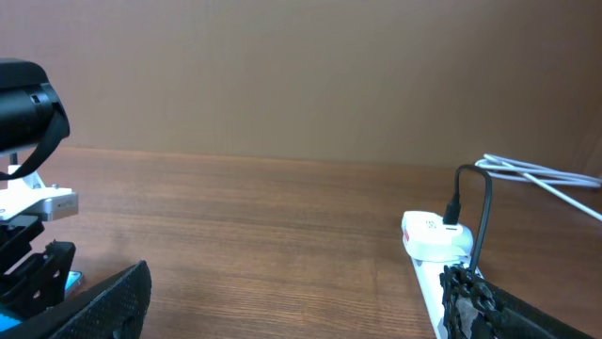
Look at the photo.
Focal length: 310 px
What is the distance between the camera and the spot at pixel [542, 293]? about 33.3cm
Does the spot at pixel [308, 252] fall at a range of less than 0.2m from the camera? no
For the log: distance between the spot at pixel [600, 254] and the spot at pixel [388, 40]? about 43.1cm
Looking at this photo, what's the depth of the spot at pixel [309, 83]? about 57.3cm
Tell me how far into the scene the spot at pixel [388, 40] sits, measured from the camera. about 52.9cm
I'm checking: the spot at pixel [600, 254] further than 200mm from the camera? yes
